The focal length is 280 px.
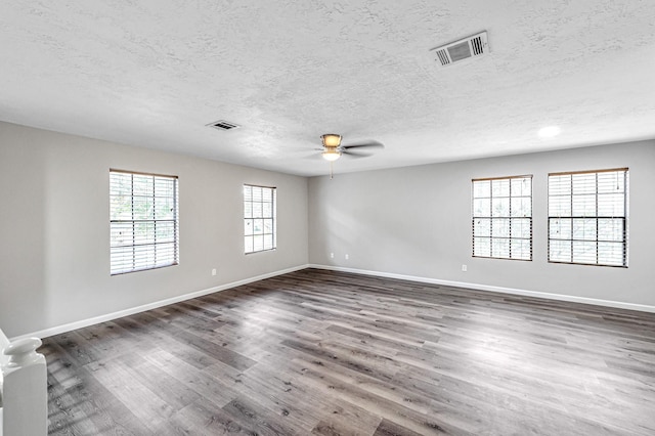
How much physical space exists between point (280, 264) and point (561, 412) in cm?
586

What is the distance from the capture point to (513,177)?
519cm

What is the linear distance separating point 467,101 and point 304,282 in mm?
4706

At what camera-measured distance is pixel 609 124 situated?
3.42m

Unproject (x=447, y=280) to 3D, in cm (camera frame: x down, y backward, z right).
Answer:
(133, -582, 254)

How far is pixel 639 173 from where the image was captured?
4242 millimetres

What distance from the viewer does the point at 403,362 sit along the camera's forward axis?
2.79 metres

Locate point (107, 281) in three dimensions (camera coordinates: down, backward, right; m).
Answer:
(0.93, -4.02, -3.20)

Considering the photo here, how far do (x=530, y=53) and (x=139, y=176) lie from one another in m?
5.12

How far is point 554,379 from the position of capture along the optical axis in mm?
2498

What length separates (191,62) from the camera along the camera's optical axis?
1.98m

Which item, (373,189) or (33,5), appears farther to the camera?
(373,189)

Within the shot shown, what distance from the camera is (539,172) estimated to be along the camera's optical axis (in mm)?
4945

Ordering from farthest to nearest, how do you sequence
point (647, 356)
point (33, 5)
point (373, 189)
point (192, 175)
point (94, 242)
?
point (373, 189), point (192, 175), point (94, 242), point (647, 356), point (33, 5)

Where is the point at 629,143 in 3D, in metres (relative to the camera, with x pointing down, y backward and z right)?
(-1.16, -4.30, 4.72)

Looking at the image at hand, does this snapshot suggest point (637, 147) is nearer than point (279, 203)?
Yes

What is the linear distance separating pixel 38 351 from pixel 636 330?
7.29 metres

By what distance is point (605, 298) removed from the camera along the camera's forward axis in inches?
176

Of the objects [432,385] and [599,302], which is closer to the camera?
[432,385]

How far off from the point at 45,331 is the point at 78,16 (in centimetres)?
383

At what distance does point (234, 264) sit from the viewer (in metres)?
5.90

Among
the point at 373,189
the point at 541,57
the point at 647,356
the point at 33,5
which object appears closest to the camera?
the point at 33,5

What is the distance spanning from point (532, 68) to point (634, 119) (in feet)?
7.68
